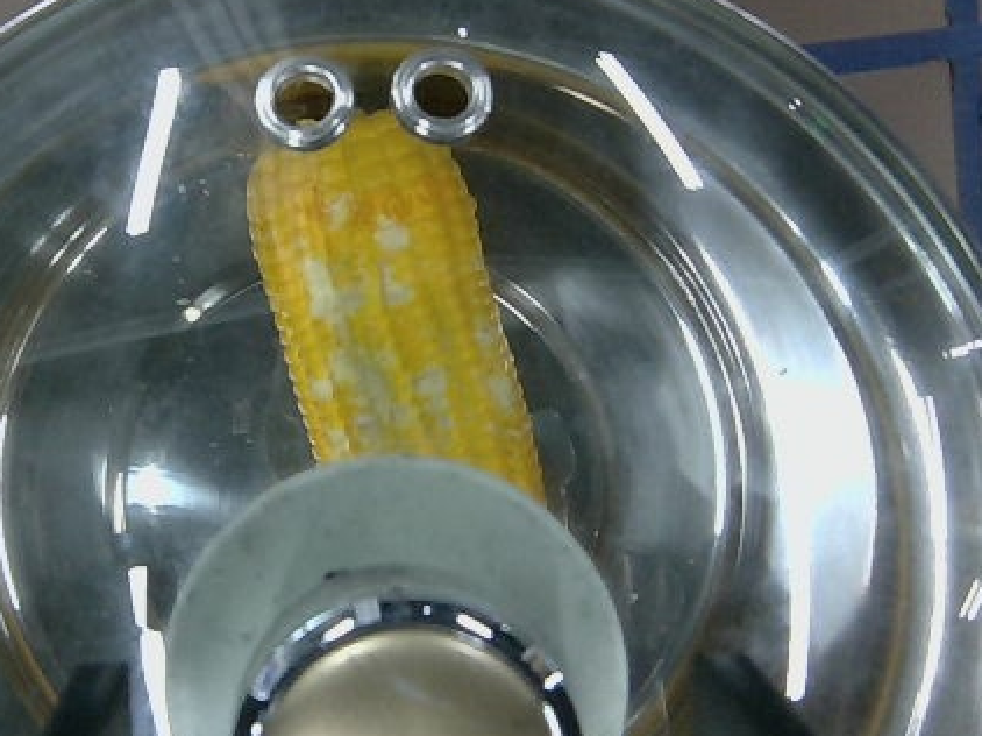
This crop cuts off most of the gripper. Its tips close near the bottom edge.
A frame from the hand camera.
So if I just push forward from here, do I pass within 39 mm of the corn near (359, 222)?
no
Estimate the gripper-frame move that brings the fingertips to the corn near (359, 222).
You'd move 5 mm left, 70 mm up and 70 mm forward.
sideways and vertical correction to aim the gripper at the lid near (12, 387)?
Approximately 85 mm left and 31 mm up.
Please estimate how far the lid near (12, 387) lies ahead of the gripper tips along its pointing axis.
About 94 mm along the axis.
